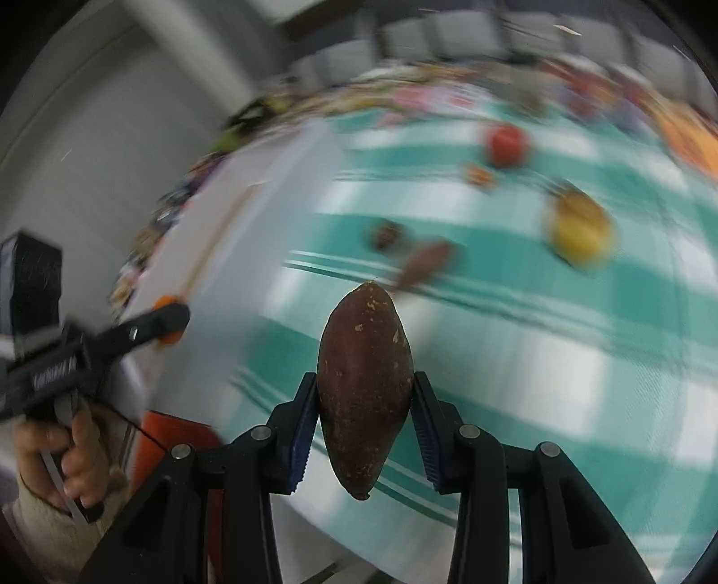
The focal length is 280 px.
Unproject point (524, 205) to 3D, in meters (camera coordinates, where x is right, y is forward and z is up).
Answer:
(0.183, 0.258, 0.116)

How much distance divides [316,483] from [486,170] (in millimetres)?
396

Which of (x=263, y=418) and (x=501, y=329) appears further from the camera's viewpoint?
(x=263, y=418)

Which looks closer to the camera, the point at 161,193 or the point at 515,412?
the point at 515,412

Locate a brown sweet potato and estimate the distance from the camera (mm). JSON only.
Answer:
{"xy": [365, 387], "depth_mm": 91}

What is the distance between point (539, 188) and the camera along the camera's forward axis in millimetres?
260

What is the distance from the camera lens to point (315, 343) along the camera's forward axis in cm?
29.3

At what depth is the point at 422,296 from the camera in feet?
0.87

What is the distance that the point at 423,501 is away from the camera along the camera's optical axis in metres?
0.17

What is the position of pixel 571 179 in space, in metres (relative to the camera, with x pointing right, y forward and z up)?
(0.261, 0.244, 0.161)

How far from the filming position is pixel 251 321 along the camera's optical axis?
14.00 inches

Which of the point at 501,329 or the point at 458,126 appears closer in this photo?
the point at 501,329

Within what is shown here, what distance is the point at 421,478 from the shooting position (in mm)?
185

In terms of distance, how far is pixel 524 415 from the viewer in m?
0.17

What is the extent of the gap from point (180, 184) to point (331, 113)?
90.0 centimetres

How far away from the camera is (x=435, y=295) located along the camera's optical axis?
258 millimetres

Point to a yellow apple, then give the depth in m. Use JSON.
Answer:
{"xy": [581, 236], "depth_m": 0.173}

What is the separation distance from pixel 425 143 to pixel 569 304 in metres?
0.34

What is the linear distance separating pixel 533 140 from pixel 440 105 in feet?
0.61
